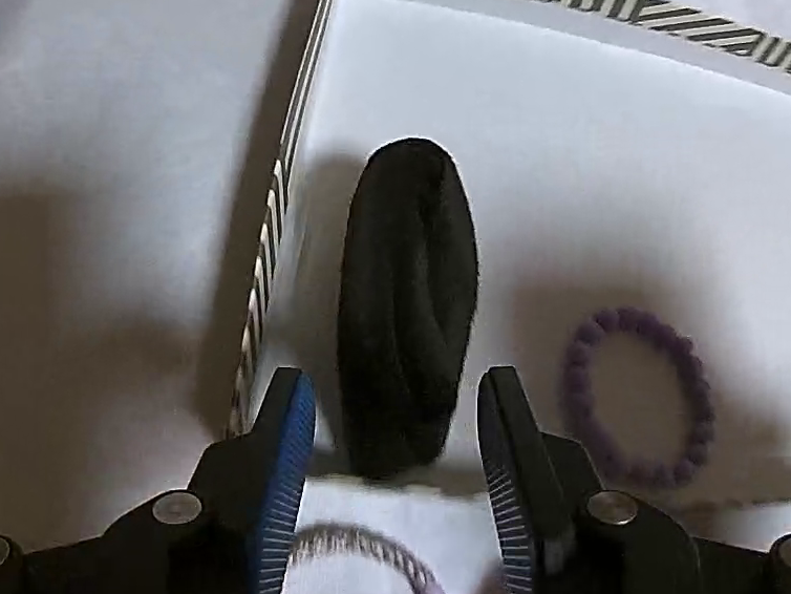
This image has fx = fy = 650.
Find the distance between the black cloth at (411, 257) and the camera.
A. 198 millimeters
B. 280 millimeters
A.
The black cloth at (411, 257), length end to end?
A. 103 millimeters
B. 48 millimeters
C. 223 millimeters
A.
